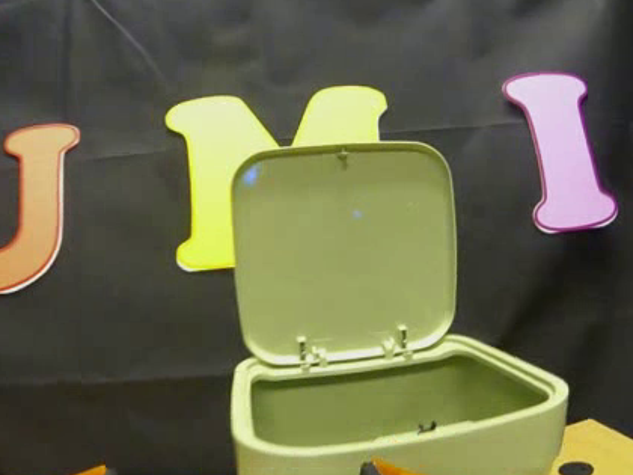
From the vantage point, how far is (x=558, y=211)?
2.360ft

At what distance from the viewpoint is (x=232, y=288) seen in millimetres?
711

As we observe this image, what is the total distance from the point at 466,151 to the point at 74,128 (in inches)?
25.16

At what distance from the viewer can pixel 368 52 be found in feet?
2.632

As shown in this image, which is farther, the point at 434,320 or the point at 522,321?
the point at 522,321

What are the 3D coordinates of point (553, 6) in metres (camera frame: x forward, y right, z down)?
(0.731, 0.460, -0.492)

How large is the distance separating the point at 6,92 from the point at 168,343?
1.852 feet

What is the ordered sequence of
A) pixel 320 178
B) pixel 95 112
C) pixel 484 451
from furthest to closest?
1. pixel 95 112
2. pixel 320 178
3. pixel 484 451

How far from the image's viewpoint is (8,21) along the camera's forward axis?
68.2cm

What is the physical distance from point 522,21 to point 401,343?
71.7cm

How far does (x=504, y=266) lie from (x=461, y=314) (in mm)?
110

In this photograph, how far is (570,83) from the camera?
726 millimetres

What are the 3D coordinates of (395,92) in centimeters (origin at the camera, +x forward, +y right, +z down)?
(78.7, 14.1, -28.0)

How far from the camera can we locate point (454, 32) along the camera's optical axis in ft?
2.555

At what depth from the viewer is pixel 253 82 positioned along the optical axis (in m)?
0.788

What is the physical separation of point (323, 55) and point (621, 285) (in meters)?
0.679

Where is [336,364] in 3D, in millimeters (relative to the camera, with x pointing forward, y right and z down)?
(407, 20, 125)

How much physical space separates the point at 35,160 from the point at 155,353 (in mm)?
405

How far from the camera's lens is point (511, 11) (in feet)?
2.472

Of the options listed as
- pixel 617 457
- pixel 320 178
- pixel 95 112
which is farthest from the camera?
pixel 95 112

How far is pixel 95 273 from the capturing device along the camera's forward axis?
0.666 meters

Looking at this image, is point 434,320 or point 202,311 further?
point 202,311
